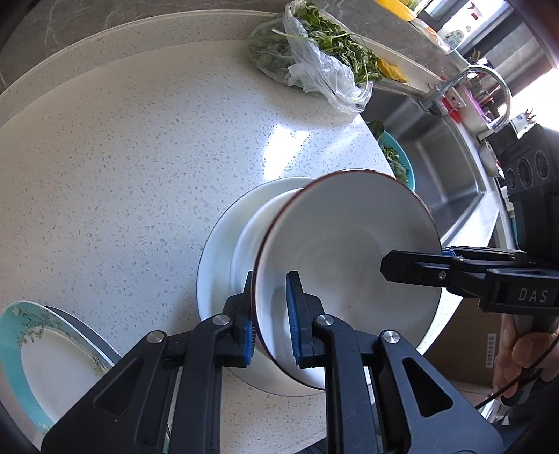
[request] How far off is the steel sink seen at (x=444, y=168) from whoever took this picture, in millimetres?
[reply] 644mm or so.
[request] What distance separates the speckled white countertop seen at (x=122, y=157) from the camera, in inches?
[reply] The speckled white countertop seen at (x=122, y=157) sits about 6.5in away.
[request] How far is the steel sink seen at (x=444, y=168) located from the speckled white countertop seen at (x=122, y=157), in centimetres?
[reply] ~98.3cm
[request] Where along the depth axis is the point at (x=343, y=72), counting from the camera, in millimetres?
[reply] The point at (x=343, y=72) sits about 203mm away.
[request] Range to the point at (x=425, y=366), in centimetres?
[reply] It's roughly 4.6cm from the lens.
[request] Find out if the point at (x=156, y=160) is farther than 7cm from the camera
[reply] yes
